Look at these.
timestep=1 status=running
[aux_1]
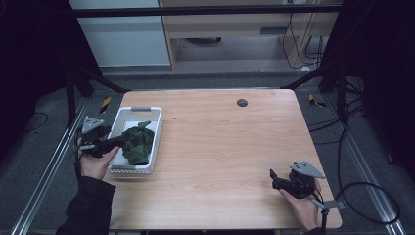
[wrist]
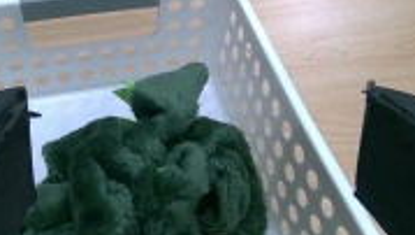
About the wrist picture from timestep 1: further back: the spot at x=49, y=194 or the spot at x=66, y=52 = the spot at x=66, y=52
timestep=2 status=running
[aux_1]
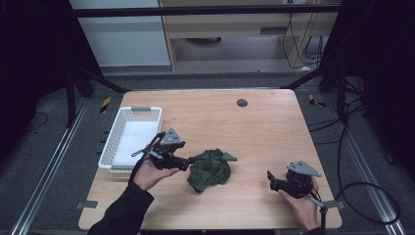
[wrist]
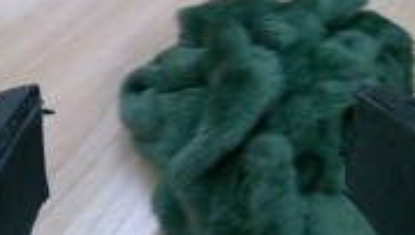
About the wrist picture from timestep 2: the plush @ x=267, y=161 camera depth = 16.0 cm
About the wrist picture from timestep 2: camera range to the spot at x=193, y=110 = 20.6 cm
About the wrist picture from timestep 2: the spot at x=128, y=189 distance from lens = 22.6 cm
